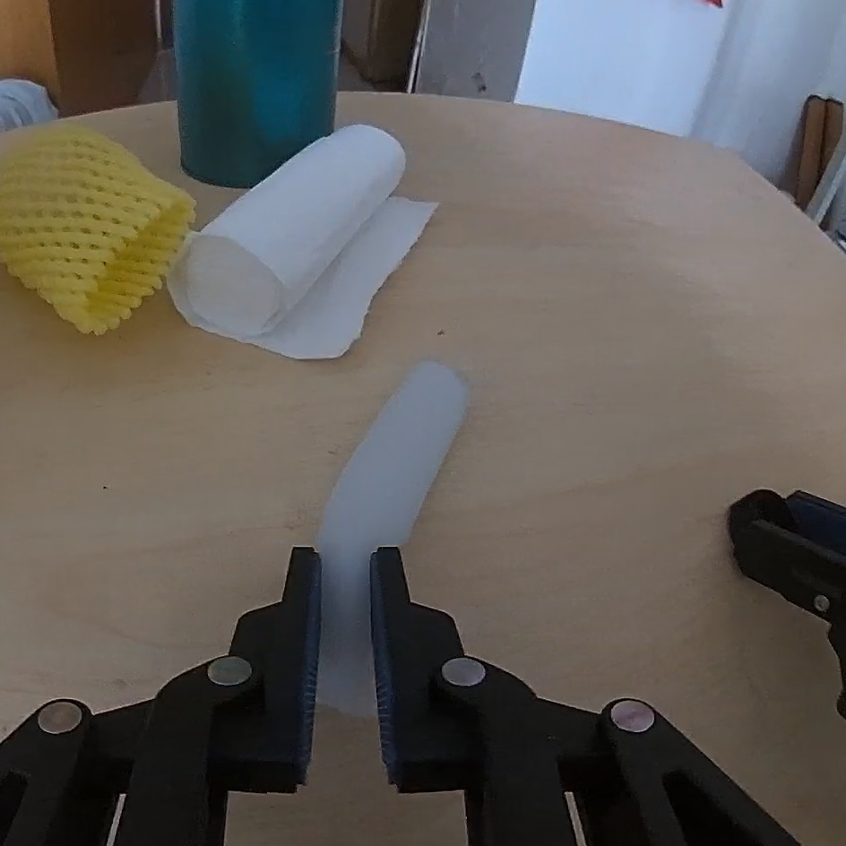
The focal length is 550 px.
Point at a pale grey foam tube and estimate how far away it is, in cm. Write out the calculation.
Position in the image: (401, 452)
Edge pixels: (323, 518), (407, 543)
Apparent size = √((407 − 323)² + (543 − 518)²) = 88 px
True size ≈ 2.2 cm
Distance from the camera = focal length × true size / apparent size = 550 × 2.2 / 88 = 13.8 cm
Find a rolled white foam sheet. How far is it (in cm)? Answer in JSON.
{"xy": [294, 237], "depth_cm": 16.8}
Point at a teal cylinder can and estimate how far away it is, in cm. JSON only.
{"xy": [258, 40], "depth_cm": 19.9}
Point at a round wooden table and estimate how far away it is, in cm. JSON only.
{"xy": [653, 335], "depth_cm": 20.6}
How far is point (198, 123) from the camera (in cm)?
23.6
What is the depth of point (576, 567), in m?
0.139
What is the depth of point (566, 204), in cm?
27.2
